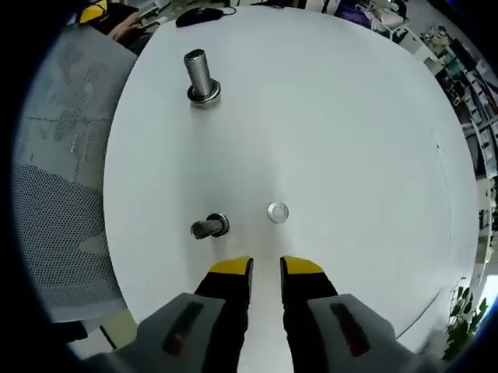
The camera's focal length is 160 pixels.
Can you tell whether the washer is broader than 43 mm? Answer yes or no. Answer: No.
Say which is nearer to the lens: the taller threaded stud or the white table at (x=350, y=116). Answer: That's the taller threaded stud.
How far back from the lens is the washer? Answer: The washer sits about 145 mm away.
